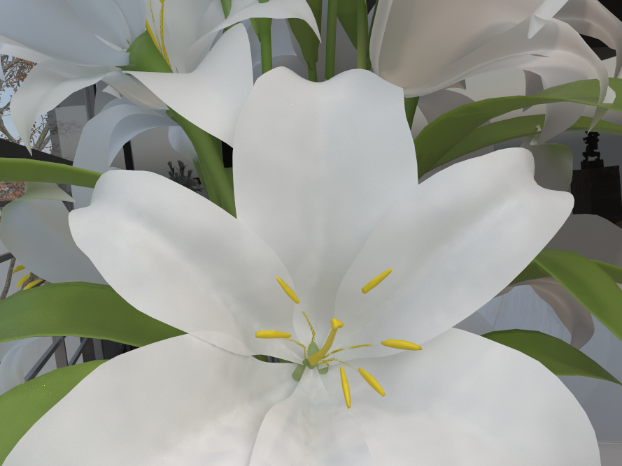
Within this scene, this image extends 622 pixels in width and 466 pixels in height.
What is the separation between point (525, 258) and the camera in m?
0.21

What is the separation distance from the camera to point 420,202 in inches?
8.8

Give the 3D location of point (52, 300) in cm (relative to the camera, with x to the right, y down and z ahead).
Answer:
(-13, 3, 31)

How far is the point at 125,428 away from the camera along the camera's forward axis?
0.20 m

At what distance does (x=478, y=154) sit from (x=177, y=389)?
30cm

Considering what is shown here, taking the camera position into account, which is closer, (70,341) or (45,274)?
(45,274)

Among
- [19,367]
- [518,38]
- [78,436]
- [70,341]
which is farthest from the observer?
[70,341]

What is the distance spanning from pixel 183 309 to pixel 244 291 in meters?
0.03

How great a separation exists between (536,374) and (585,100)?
0.37 feet

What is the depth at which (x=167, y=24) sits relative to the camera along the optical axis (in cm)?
35

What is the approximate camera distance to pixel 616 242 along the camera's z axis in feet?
1.31

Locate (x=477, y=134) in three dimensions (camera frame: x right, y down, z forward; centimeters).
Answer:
(11, -6, 41)

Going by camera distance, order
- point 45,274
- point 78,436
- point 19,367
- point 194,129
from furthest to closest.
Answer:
point 19,367 → point 45,274 → point 194,129 → point 78,436

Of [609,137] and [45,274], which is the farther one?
[609,137]

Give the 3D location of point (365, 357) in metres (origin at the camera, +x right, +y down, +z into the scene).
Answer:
(0.02, 0.05, 0.25)

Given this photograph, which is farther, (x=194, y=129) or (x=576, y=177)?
(x=576, y=177)

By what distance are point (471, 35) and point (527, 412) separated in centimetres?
15

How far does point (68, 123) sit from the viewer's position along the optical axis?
171 inches

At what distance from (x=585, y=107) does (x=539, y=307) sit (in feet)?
7.58

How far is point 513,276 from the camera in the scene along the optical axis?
213mm

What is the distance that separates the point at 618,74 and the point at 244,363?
263 millimetres

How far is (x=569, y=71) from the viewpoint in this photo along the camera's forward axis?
30 cm

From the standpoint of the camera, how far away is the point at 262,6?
0.95 ft
